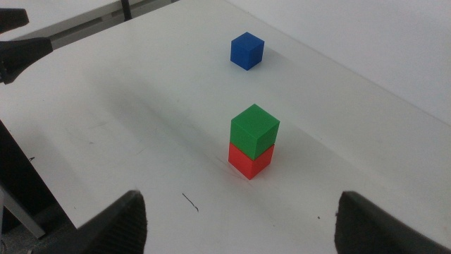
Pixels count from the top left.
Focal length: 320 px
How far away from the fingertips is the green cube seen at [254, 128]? 33.0 centimeters.
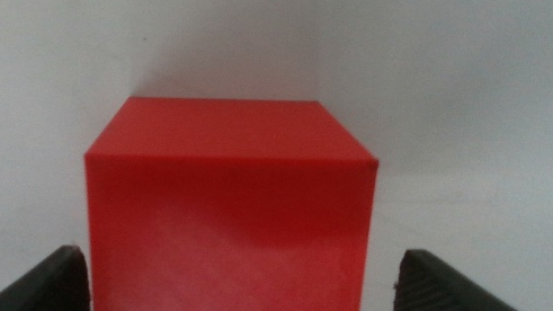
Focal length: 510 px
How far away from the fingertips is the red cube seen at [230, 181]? 3.9 centimeters.
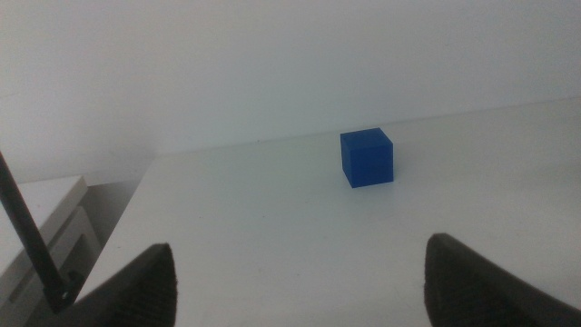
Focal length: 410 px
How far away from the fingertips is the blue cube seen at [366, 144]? 36.6 centimeters.
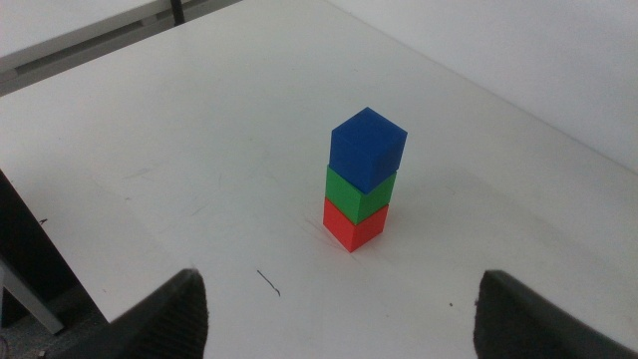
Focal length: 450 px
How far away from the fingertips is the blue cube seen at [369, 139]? 30.4 centimeters.
